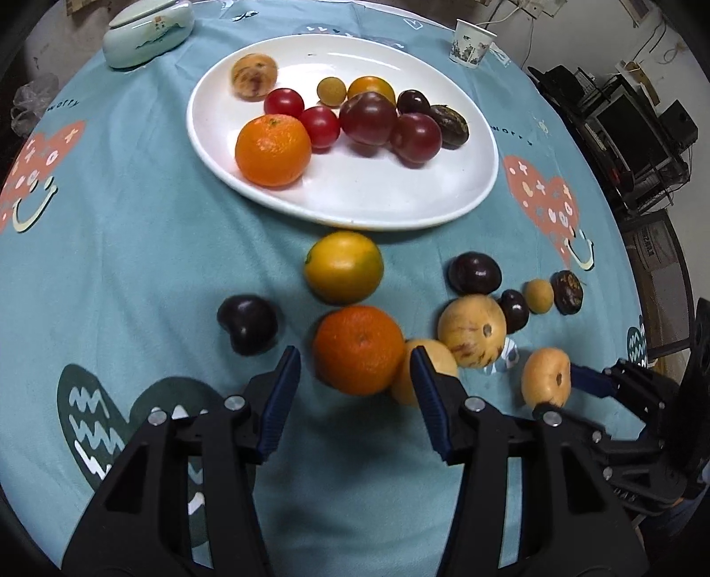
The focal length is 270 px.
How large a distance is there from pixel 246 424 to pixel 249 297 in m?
0.071

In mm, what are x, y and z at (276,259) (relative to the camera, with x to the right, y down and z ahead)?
(-44, -12, 149)

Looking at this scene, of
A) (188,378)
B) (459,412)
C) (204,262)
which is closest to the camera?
(459,412)

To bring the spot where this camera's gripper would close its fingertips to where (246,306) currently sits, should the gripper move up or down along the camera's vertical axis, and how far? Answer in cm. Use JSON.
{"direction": "up", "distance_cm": 2.3}

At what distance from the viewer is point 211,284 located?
5.35 inches

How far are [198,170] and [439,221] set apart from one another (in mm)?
161

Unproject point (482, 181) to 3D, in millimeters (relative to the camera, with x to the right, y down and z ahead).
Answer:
(95, -75, 179)

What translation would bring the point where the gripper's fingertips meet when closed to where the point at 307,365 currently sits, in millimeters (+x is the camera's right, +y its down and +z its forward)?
(-25, 10, 7)

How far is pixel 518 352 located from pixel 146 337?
9.82 inches

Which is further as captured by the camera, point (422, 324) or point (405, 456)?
point (422, 324)

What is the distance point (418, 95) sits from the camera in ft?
0.579

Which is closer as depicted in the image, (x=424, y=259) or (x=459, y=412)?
(x=459, y=412)

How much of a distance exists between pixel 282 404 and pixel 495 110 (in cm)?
40.9

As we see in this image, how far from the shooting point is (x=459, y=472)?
0.445ft

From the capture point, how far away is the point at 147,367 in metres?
0.111

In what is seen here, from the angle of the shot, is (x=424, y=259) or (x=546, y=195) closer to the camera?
(x=424, y=259)

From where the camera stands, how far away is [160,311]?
0.122 m

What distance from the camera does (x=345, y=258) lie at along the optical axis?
12.9 cm

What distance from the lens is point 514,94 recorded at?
1.090ft

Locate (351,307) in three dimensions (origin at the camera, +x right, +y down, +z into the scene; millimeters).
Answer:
(-2, 12, 131)

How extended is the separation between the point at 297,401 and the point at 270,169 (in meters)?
0.125

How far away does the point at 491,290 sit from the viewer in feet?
0.521

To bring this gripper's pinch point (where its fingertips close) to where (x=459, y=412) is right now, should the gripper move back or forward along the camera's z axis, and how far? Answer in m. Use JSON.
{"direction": "back", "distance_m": 0.056}

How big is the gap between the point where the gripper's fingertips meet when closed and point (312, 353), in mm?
25

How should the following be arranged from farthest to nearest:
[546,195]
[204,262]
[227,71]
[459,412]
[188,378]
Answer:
[546,195], [227,71], [204,262], [188,378], [459,412]

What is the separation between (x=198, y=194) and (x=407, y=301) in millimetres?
150

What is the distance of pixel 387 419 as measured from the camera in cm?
13.8
